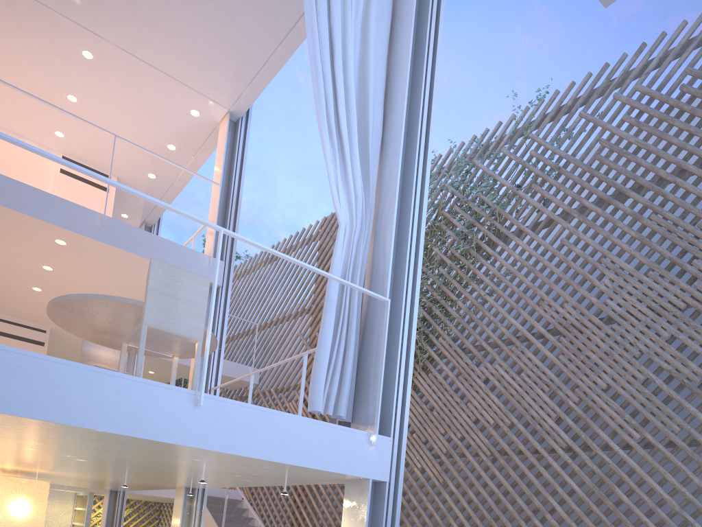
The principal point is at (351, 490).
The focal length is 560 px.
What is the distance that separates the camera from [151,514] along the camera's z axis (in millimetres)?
7596

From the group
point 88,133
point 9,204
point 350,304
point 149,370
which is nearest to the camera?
point 350,304

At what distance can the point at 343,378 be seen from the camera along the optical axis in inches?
82.1

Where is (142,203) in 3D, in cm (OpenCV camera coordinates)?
(-182, -250, 492)

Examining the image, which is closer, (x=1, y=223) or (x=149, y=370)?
(x=1, y=223)

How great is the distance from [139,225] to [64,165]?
4.40 m

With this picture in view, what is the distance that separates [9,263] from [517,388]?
3384 mm

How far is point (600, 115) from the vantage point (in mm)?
3569

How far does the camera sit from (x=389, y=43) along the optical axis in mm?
2281

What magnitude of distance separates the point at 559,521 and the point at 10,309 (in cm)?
442

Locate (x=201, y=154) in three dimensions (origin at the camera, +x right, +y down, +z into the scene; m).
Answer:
(-1.11, -2.50, 4.19)

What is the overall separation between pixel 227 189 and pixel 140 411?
9.47 ft

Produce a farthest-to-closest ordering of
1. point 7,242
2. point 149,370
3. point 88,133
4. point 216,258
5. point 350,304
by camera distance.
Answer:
1. point 149,370
2. point 88,133
3. point 7,242
4. point 350,304
5. point 216,258

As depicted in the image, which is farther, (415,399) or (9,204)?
(415,399)

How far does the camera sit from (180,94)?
3.63m

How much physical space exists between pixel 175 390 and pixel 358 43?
65.1 inches

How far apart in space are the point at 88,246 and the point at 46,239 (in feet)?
0.75

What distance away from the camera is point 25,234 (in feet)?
10.6

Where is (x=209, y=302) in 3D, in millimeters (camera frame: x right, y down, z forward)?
(-930, -1236, 3706)

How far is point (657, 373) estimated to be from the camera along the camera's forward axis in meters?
3.13

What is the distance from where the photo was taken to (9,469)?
11.2ft

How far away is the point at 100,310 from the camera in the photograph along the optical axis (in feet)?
6.46
